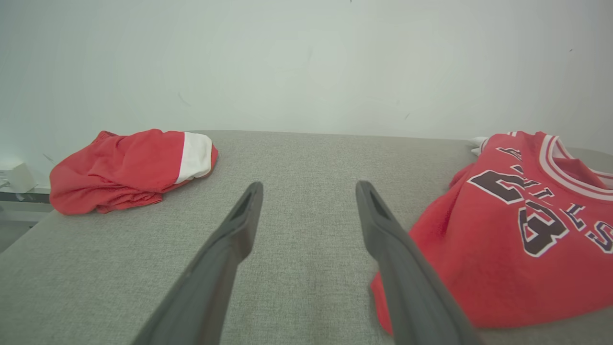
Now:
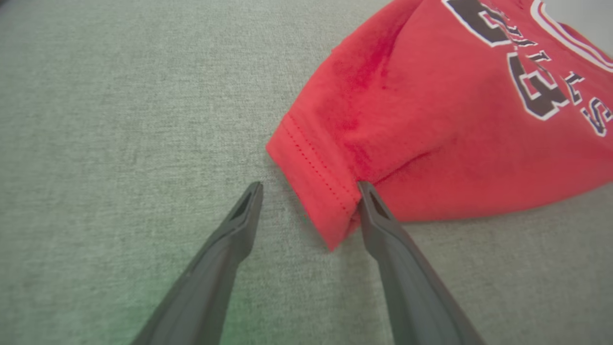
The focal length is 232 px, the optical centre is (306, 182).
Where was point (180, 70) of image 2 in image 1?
[329, 227]
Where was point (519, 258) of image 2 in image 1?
out of view
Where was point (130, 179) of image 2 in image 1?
[316, 300]
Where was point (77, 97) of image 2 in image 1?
[279, 243]
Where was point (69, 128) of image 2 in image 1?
[279, 264]
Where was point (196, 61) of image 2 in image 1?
[336, 221]
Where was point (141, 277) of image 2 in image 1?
out of view
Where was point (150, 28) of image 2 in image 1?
[305, 195]
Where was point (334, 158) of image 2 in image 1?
hidden
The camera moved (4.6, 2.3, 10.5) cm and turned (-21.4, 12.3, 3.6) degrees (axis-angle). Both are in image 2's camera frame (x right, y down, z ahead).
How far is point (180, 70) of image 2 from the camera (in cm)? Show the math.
Match in image 1: (329, 227)
Lens distortion: small
With the camera's turn undone = (329, 227) rotated by (21.4, -12.3, -3.6) degrees = (278, 139)
Disparity in x = 278 - 180 = 98 px
Pixels from centre = 278 - 306 = -28 px
Depth = (focal length · move right - pixels from centre · move ahead) / disparity = (232 · 4.6 - (-28) · 10.5) / 98 = (1067.2 - (-294)) / 98 = 1361.2 / 98 = 13.9 cm
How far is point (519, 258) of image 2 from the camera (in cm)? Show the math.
Match in image 1: out of view, so can't triangulate
Depth ≈ 10.8 cm
